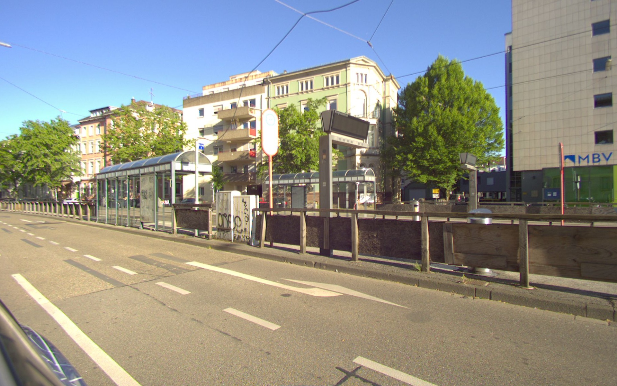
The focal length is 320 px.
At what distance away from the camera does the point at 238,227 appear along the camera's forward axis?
29.7 feet

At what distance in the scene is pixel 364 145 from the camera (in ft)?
26.7

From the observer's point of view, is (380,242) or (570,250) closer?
(570,250)

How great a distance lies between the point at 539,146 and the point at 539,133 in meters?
1.22

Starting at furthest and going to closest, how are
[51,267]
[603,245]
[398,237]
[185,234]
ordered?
[185,234]
[51,267]
[398,237]
[603,245]

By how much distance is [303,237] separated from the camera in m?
7.31

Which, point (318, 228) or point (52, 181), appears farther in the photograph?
point (52, 181)

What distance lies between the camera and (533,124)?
107 feet

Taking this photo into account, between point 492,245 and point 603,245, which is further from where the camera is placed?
point 492,245

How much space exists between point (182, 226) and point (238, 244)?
3.30 m

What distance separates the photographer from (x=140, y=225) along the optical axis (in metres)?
15.9

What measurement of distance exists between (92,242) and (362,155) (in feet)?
91.4

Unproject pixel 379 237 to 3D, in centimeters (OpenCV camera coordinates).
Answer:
(145, 86, 617)

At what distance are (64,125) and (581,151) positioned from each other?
245ft

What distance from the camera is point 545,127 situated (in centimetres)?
3204

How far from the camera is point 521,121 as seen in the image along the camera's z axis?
33375mm

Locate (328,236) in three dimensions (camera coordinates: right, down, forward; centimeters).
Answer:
(55, 94, 695)

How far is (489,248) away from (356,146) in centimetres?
411

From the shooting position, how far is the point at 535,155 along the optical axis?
107 feet

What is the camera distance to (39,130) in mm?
53200

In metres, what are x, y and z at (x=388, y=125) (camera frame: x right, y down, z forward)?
(10.60, -8.01, 40.02)

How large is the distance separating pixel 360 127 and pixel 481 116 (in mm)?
27720

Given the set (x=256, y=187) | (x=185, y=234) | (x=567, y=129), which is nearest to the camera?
(x=185, y=234)
